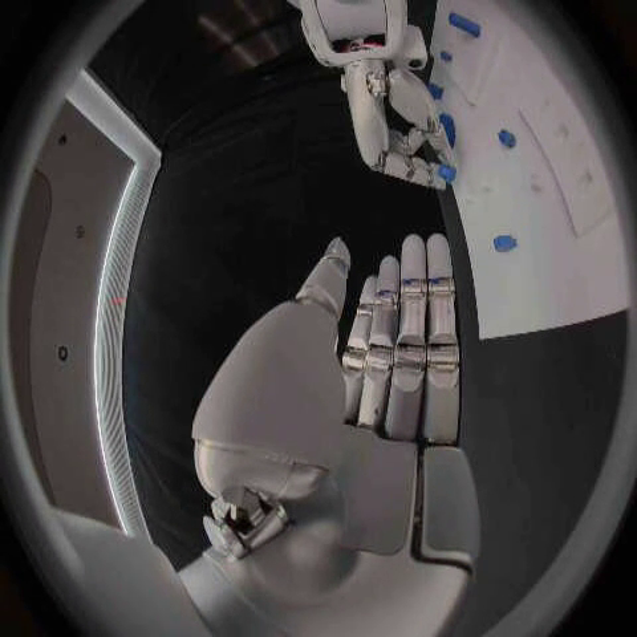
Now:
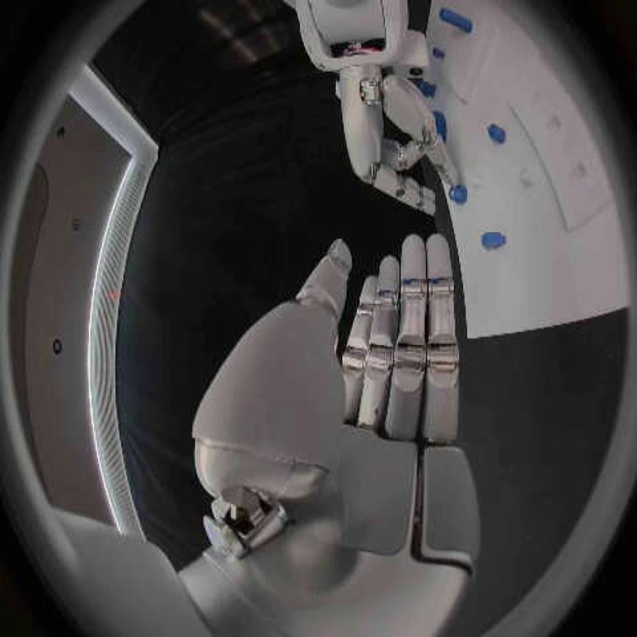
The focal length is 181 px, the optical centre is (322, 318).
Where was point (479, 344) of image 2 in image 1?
[495, 344]
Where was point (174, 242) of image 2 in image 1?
[179, 247]
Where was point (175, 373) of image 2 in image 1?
[182, 378]
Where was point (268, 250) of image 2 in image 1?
[275, 253]
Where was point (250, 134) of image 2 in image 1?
[253, 138]
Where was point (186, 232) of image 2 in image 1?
[191, 237]
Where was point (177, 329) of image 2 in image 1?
[183, 334]
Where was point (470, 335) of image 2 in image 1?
[483, 335]
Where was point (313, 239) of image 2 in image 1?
[320, 242]
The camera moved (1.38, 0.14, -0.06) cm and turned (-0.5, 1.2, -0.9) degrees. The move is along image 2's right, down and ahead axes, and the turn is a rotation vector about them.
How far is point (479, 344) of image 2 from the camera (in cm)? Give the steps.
Match in image 1: (495, 344)
Lens distortion: too large to triangulate
Depth by eye ≈ 17.4 cm
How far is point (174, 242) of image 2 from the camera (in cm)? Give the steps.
Match in image 1: (179, 247)
Lens distortion: too large to triangulate
Depth by eye ≈ 72.8 cm
